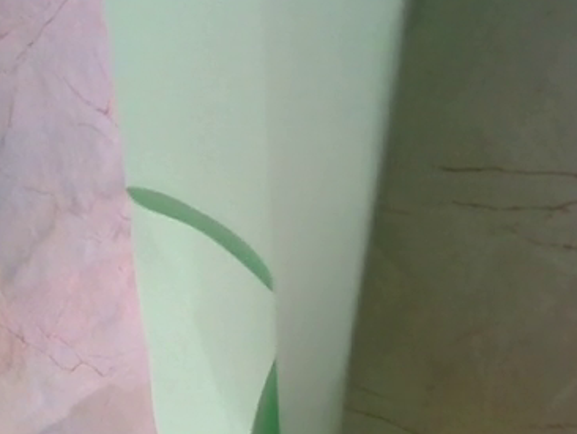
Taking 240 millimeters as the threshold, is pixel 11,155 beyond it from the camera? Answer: No
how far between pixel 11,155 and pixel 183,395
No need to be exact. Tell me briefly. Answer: Around 81 millimeters.
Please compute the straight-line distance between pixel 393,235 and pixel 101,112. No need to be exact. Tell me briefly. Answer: Approximately 73 millimeters.
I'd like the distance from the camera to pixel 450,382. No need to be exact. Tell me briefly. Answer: Somewhere near 85 millimeters.
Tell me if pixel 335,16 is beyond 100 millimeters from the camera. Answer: No
